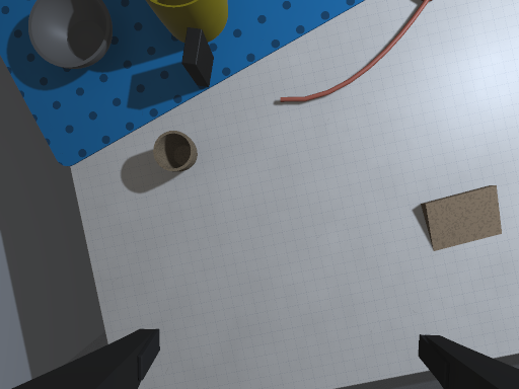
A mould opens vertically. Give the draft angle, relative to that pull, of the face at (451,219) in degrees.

77

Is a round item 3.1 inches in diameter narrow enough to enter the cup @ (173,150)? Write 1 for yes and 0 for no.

0

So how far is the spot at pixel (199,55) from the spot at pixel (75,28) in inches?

8.0

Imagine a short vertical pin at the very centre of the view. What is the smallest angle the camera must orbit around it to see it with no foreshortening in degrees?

88

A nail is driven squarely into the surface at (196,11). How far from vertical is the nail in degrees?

89

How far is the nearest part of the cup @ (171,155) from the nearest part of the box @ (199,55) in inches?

2.8

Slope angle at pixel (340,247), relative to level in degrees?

0

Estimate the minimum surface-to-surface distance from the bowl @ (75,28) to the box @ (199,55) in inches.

4.1

